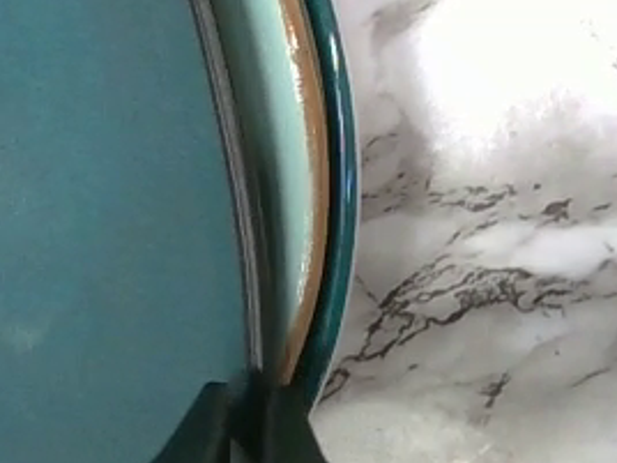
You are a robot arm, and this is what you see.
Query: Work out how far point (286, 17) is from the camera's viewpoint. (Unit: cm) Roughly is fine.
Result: 15 cm
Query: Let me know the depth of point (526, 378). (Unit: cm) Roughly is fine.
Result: 17 cm
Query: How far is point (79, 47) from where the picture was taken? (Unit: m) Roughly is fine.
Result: 0.17 m
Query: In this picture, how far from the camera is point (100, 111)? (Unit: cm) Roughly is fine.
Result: 17 cm
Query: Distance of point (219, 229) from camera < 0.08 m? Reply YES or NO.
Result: NO
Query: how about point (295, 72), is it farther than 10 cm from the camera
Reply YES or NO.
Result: YES
